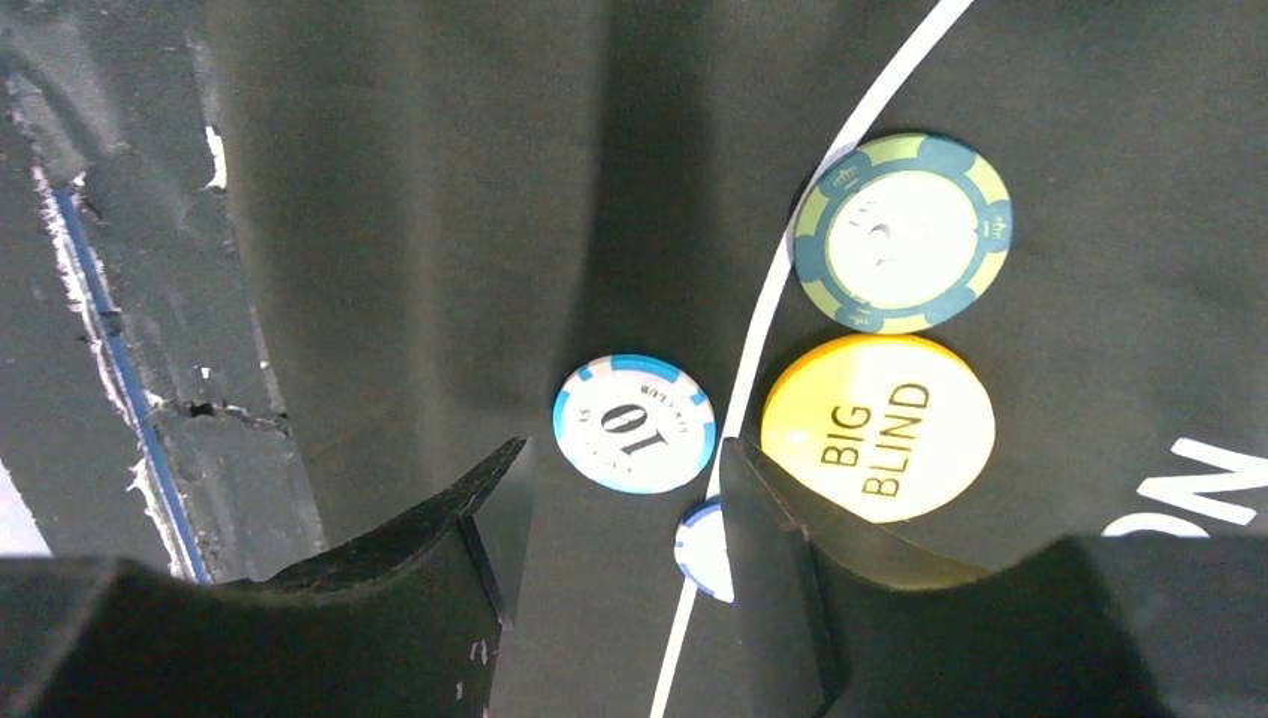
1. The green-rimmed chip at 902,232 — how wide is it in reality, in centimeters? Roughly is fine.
~4 cm
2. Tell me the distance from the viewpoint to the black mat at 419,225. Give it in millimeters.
~142 mm
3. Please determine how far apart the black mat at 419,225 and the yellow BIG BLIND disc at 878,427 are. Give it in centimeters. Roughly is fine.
~11 cm
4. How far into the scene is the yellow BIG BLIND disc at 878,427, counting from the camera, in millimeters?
~147 mm
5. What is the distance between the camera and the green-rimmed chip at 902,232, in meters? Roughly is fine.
~0.12 m
